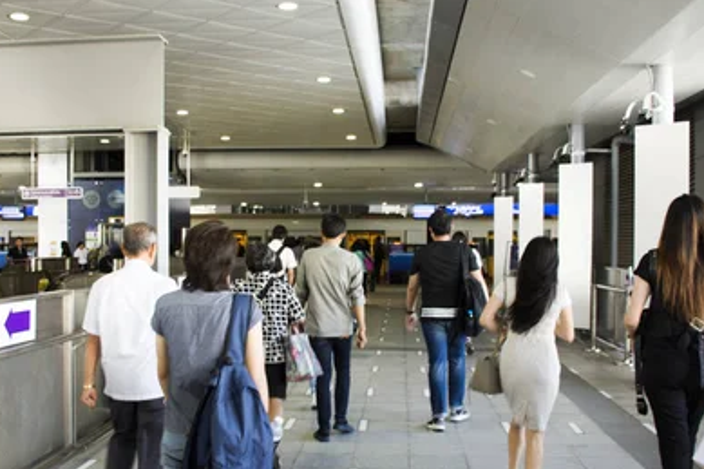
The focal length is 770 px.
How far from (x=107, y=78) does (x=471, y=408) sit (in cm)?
492

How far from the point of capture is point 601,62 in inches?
324

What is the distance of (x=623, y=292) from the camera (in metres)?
10.1

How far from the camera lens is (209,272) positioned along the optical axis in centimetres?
275

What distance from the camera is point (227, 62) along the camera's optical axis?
33.6 feet

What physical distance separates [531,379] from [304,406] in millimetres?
3529

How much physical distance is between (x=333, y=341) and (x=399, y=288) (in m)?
23.0

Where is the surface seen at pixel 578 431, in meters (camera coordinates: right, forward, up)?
(1.82, 6.18, -1.59)

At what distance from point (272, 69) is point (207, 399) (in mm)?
8678

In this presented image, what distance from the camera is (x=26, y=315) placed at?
484 cm

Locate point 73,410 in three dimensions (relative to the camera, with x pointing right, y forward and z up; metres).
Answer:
(-2.02, 5.45, -1.27)

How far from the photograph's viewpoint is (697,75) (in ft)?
29.0

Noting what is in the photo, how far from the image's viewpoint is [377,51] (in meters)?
10.9

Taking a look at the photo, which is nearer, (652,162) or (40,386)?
(40,386)

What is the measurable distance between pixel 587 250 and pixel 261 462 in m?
9.20

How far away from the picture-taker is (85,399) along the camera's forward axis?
3.76m

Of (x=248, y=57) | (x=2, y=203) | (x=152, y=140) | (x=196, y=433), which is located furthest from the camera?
(x=2, y=203)

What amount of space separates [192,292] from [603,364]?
8278 millimetres

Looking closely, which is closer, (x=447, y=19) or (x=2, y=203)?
(x=447, y=19)

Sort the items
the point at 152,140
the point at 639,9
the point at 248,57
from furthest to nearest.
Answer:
the point at 248,57 → the point at 152,140 → the point at 639,9

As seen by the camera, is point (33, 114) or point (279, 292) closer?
point (279, 292)

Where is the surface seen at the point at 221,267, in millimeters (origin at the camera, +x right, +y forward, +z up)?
(-473, 2763, -119)

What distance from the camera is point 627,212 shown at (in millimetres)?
13750
